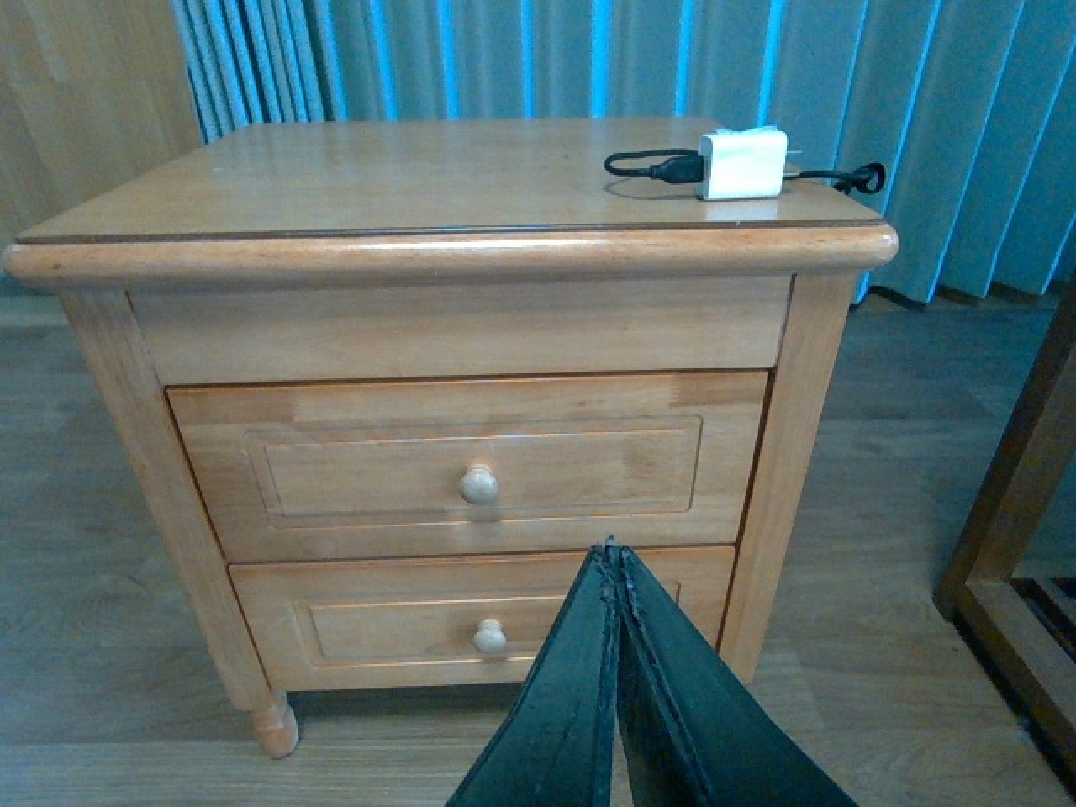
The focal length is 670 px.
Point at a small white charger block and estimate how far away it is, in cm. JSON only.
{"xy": [745, 160], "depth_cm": 39.8}
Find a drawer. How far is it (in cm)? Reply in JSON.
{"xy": [320, 471], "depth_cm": 43.9}
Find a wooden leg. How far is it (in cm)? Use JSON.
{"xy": [274, 723], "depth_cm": 59.1}
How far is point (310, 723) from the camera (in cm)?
64.7
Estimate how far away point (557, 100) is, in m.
1.388
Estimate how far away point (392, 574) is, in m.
0.492
